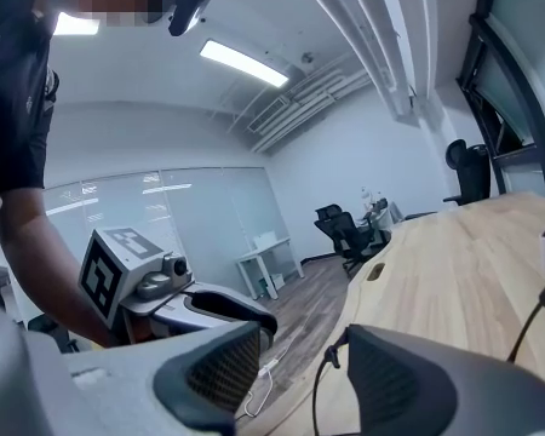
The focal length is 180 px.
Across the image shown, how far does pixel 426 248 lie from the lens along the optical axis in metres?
0.44

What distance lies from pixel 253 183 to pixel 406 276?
12.308ft

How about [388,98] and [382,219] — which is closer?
[388,98]

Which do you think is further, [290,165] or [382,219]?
[290,165]

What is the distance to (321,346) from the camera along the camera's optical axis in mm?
1226

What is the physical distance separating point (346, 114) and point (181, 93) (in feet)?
9.32

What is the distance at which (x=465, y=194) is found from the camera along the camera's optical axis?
693mm

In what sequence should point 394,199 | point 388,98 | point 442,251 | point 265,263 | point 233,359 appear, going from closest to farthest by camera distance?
point 233,359, point 442,251, point 388,98, point 394,199, point 265,263

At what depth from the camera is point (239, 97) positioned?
307.9 cm

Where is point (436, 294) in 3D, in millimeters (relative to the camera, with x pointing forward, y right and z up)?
(233, 295, -138)

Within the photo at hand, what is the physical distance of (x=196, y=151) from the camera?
10.449ft

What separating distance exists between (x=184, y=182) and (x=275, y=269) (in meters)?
2.25

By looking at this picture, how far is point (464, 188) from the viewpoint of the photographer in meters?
0.69

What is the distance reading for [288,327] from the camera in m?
1.73

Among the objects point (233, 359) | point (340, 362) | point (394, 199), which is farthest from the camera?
point (394, 199)

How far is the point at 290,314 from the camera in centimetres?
201.8

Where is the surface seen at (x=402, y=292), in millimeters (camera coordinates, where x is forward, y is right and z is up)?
(299, 267, -153)

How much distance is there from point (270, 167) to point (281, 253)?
2.04 meters

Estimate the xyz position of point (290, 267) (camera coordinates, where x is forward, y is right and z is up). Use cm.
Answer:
(371.8, 35.5, -102.9)

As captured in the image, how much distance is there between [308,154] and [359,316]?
12.074ft

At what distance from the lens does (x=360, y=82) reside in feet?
7.99

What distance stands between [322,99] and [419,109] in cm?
160.3

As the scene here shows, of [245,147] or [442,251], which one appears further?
[245,147]
